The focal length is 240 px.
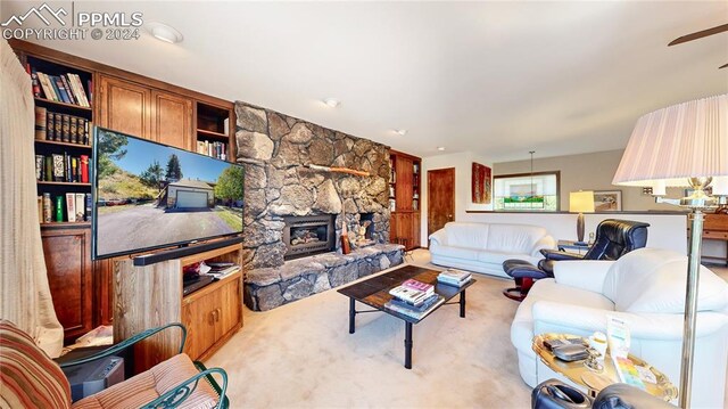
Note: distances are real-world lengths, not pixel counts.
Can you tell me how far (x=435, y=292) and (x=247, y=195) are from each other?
2.38 m

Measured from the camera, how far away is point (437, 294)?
208 centimetres

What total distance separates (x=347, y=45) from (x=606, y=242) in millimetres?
3328

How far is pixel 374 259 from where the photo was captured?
157 inches

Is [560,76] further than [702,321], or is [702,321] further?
[560,76]

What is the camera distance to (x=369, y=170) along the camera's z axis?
15.3 feet

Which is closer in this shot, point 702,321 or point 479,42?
point 702,321

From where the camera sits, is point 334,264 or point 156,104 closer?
point 156,104

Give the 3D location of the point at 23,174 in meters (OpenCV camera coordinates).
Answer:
(-2.28, -0.20, 1.62)

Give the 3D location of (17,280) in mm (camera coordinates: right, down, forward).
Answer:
(-2218, 488, 1547)

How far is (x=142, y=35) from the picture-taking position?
172 cm

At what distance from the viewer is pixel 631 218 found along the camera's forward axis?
372 centimetres

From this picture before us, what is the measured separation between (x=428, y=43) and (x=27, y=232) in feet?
10.1

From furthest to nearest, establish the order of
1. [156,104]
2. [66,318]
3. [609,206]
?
[609,206], [156,104], [66,318]

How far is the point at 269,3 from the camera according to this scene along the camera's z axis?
1.42 m

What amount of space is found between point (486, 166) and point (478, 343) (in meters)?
5.47

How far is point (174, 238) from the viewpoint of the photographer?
5.53ft

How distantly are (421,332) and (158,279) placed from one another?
6.72 feet

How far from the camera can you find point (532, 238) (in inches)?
151

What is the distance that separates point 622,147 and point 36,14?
27.1 feet

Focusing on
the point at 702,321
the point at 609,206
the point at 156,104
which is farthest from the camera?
the point at 609,206

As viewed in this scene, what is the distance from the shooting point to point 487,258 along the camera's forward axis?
12.6ft

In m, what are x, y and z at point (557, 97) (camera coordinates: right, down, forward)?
(2.15, -1.19, 2.68)
